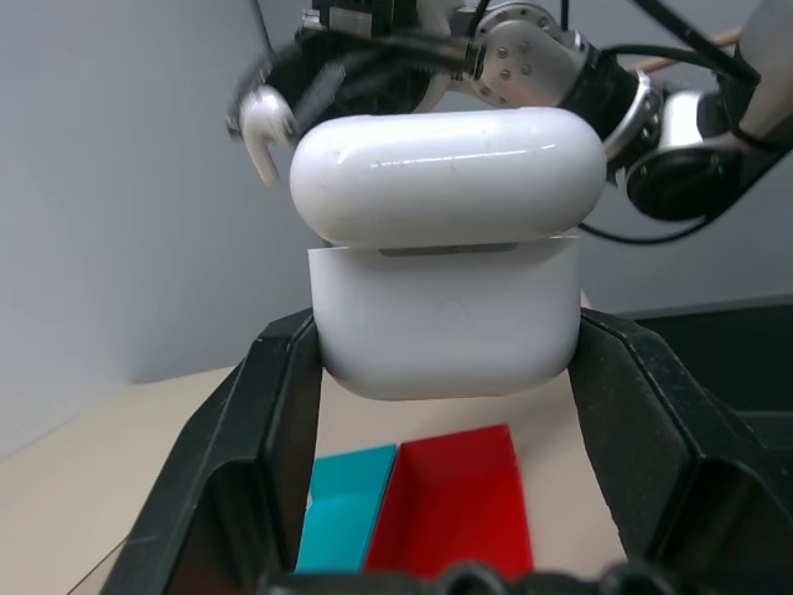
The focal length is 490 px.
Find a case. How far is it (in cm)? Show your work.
Position in the image: (445, 322)
Edges: (318, 326), (580, 315)
Size in pixels = √((580 − 318)² + (326 − 315)²) = 262 px
Real size ≈ 4.7 cm
Distance = focal length × real size / size in pixels = 490 × 4.7 / 262 = 8.8 cm
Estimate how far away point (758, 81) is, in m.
0.26
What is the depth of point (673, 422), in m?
0.06
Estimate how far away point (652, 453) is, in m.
0.06
